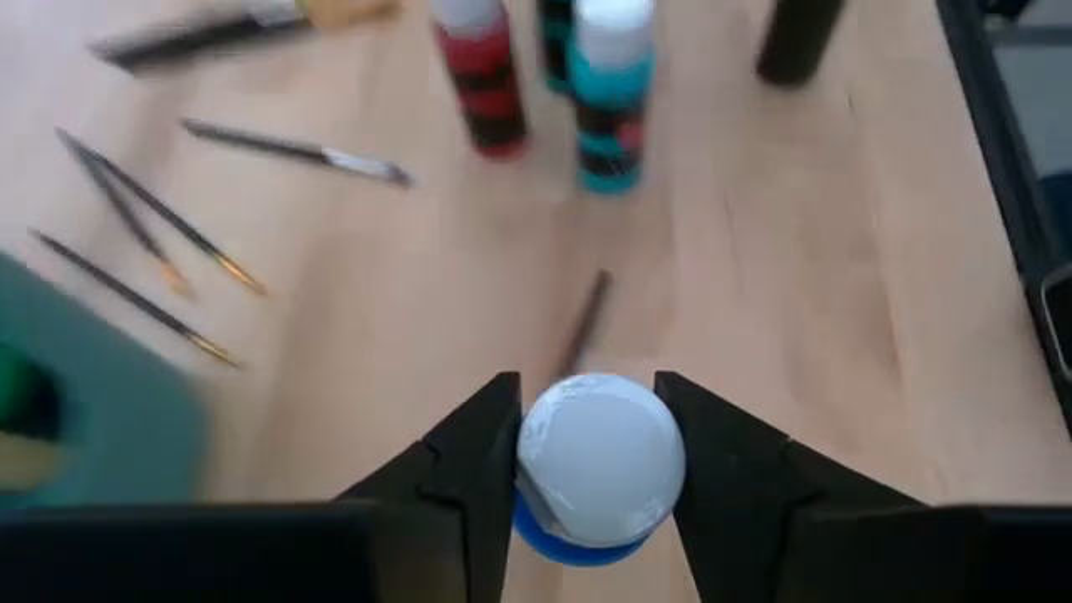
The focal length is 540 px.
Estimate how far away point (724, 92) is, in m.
0.296
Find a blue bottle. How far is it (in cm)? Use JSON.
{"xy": [595, 474], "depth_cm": 8.5}
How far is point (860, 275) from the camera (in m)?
0.245
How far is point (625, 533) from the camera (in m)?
0.084
